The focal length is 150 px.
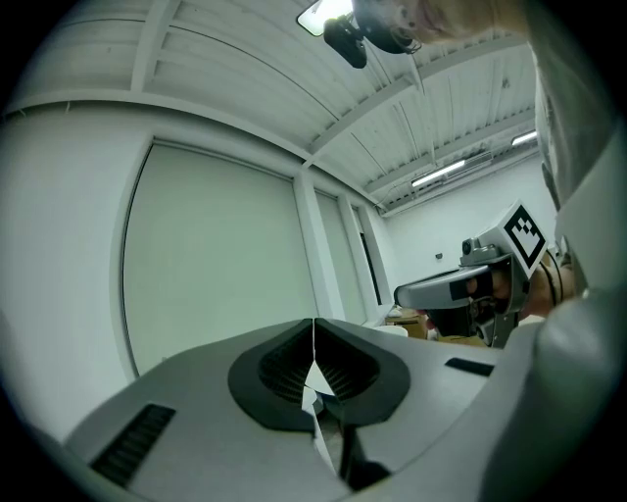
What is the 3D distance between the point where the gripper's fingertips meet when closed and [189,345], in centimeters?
100.5

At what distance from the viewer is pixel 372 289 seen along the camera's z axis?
2048 millimetres

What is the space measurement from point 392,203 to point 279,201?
339.0 centimetres

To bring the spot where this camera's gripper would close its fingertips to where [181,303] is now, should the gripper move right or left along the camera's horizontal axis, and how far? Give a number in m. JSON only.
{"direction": "left", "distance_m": 0.768}

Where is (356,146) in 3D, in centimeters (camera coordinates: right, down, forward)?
(56.4, -136.9, 168.0)

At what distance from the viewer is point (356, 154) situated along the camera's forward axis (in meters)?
1.827

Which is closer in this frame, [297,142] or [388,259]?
[297,142]

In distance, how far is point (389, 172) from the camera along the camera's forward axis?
2.333m

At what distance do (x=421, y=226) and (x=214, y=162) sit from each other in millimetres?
4330

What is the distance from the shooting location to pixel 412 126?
1.362m

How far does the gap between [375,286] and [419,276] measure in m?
1.722

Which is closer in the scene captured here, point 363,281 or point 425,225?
point 363,281

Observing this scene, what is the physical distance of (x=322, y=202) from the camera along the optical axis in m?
2.054

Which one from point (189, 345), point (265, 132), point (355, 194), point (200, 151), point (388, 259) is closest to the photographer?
point (189, 345)

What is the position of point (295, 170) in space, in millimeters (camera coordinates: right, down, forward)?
(-204, -910, 1554)

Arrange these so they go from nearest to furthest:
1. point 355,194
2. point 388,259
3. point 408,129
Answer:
point 408,129, point 355,194, point 388,259

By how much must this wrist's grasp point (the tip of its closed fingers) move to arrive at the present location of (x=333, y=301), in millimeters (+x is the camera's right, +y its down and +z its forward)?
(192, 457, 1303)

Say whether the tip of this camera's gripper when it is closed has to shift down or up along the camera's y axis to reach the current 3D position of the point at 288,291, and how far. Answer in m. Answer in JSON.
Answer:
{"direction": "down", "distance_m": 0.311}

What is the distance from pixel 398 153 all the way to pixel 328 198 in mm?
1334

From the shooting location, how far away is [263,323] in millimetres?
1004

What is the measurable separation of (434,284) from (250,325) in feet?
3.620

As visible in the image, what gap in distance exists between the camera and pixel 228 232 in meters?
1.002

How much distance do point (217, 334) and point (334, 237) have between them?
1.689 meters

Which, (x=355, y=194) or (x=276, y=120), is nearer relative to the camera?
(x=276, y=120)

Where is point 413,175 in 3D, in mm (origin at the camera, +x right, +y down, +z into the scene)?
(1988, -1468, 2416)

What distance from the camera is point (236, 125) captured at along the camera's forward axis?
3.041 ft

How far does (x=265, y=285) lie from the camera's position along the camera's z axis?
1108mm
